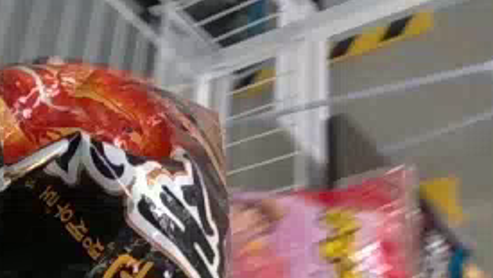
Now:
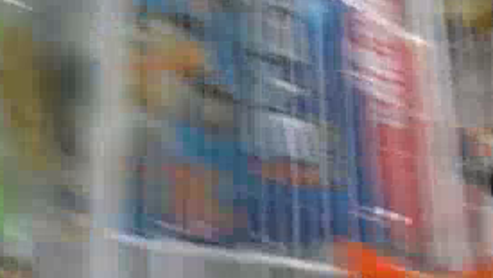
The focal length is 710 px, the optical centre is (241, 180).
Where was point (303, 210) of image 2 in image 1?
out of view
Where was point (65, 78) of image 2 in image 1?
out of view
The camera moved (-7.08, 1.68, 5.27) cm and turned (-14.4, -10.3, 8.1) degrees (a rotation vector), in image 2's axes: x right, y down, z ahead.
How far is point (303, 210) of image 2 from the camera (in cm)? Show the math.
In image 1: out of view, so can't triangulate
Estimated depth: about 42.4 cm
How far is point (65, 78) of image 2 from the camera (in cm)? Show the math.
In image 1: out of view, so can't triangulate
Estimated depth: about 48.1 cm
